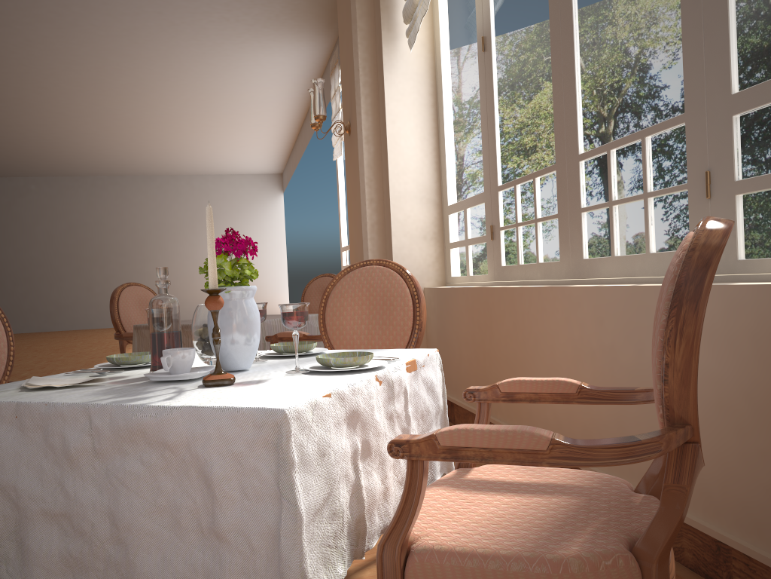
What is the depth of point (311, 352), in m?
1.677
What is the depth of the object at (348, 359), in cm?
134.9
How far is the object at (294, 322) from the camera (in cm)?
131.1
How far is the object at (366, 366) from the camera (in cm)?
135.0
